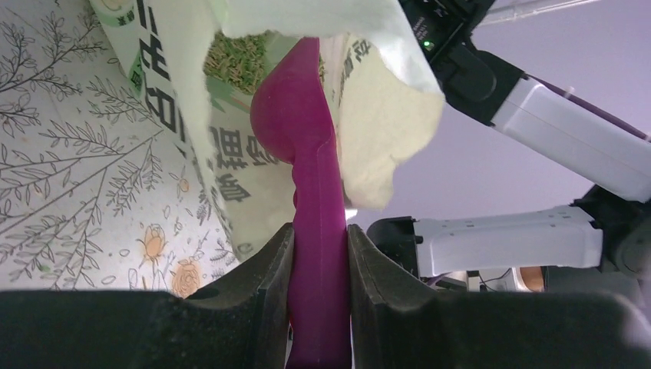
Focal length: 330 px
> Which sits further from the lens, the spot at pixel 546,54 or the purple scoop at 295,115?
The spot at pixel 546,54, it's more distant.
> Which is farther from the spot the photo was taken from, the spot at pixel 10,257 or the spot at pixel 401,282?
The spot at pixel 10,257 lies farther out.
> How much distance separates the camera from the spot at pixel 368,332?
7.0 cm or so.
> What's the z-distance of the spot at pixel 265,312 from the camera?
Looks like 6.7 cm.
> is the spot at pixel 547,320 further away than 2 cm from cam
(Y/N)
Y.
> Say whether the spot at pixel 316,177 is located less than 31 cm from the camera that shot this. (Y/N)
Y.
